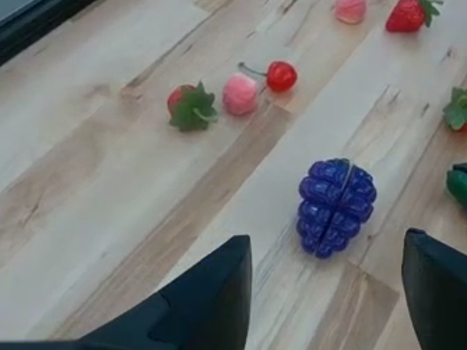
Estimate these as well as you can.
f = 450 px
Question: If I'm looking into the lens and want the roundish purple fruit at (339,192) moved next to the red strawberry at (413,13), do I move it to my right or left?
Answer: left

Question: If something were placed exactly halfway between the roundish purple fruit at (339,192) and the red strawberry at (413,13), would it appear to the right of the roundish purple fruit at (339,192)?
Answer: yes

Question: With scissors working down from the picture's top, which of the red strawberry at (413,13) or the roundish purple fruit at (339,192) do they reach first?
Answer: the red strawberry

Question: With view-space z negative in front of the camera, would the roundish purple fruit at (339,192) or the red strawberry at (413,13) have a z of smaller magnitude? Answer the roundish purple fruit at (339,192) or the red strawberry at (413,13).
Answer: the roundish purple fruit

